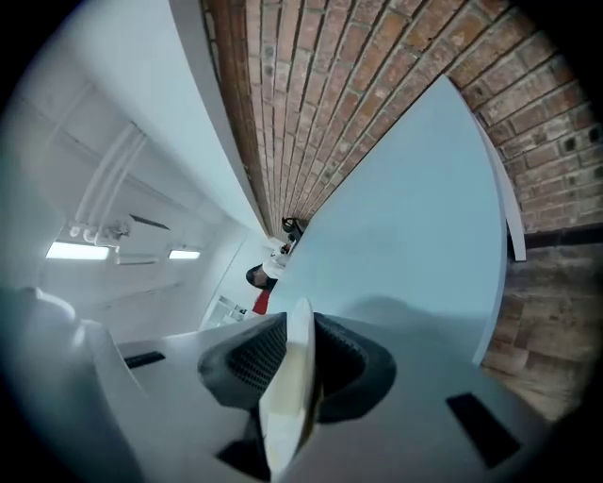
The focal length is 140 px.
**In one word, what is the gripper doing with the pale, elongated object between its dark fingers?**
Holding

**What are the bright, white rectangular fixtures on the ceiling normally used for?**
Lighting the room

**For this image, determine the depth of the brick wall @ column 311, row 114. No need to be exact.**
43cm.

**How far does the table @ column 405, row 237 sit from the brick wall @ column 311, row 114? No need to be exact.**
58cm.

**nearer the camera? the table @ column 405, row 237 or the spot at pixel column 429, row 232**
The spot at pixel column 429, row 232.

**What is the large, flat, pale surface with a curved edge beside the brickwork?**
It appears to be a tabletop.

**Which object has the greater depth, the spot at pixel column 385, row 198 or the spot at pixel column 300, row 170?**
The spot at pixel column 300, row 170.

